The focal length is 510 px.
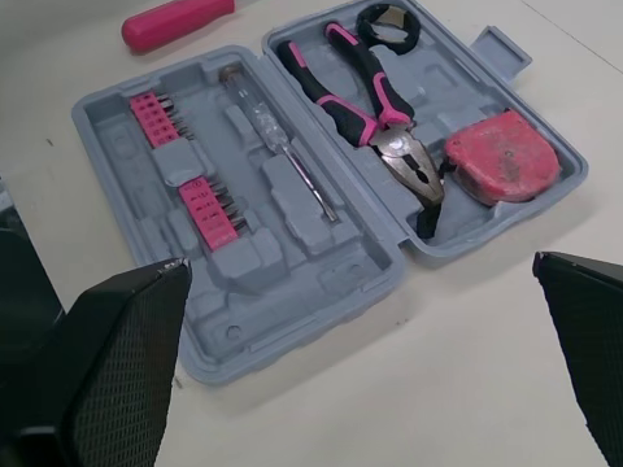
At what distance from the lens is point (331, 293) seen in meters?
0.27

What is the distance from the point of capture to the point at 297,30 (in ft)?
1.20

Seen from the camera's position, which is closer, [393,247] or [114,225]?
[393,247]

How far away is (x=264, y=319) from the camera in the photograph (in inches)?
10.38

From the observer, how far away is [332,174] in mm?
296

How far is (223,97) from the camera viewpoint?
340 mm

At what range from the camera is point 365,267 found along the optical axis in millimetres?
276

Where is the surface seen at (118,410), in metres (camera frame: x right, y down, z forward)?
(-0.026, 0.024, 0.068)

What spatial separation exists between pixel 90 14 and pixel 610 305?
0.44 meters

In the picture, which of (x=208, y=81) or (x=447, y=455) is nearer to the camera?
(x=447, y=455)

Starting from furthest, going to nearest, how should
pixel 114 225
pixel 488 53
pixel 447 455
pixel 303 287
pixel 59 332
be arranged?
pixel 488 53 → pixel 114 225 → pixel 303 287 → pixel 447 455 → pixel 59 332

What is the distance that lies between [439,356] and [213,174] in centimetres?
16.2

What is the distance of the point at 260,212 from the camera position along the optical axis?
29.3 centimetres

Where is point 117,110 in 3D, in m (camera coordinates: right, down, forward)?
(-0.127, -0.080, 0.334)

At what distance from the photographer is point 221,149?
1.041 ft

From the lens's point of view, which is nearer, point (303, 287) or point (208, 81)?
point (303, 287)

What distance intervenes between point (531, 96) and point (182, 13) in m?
0.26

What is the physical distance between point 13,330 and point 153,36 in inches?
10.31

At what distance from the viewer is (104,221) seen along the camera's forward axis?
30.2 cm

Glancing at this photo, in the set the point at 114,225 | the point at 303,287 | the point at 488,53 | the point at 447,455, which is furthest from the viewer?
the point at 488,53

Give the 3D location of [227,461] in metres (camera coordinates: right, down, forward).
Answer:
(-0.038, 0.105, 0.236)

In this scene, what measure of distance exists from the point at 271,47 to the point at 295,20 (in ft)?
0.09

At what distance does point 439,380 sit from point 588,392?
0.18 meters
